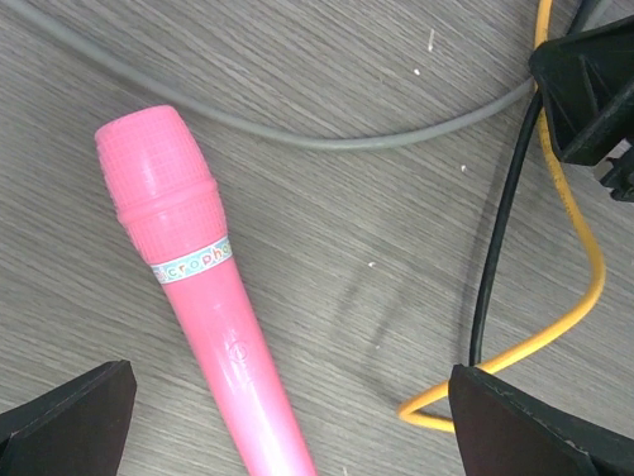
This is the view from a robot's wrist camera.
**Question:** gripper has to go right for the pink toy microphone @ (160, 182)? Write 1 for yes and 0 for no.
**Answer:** 0

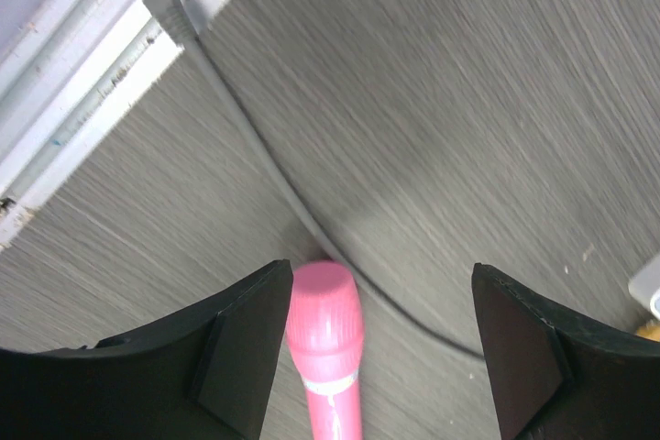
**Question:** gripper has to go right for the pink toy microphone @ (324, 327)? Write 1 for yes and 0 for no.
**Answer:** 0

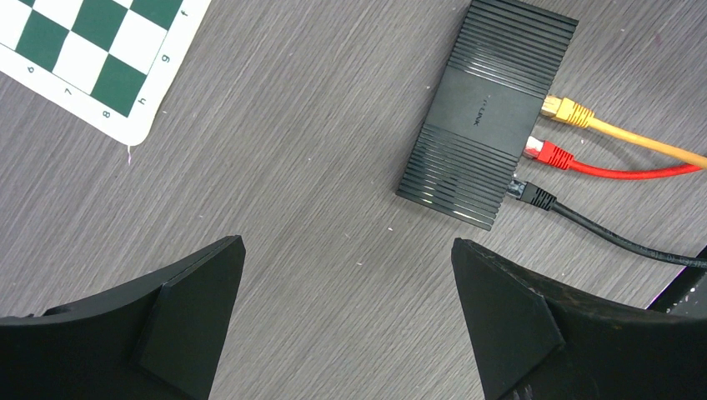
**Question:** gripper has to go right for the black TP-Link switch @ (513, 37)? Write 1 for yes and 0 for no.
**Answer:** 1

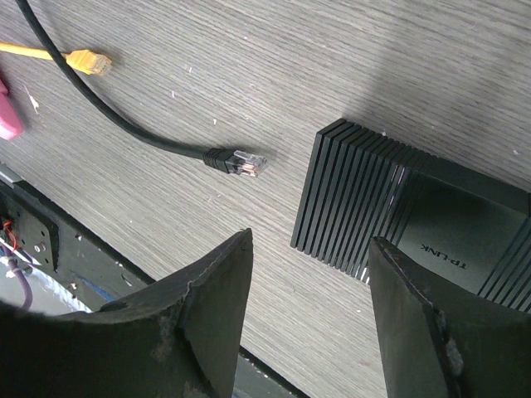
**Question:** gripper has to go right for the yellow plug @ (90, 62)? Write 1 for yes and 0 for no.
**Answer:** 0

